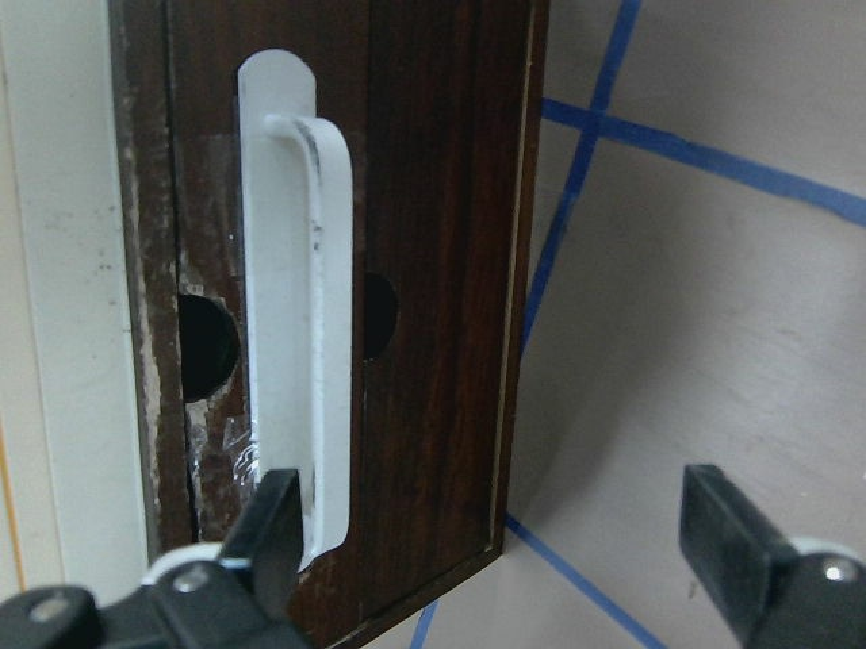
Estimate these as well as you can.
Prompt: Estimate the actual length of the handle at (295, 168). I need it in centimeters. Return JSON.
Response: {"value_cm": 17.7}

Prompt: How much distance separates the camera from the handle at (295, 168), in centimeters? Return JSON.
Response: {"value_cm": 21.5}

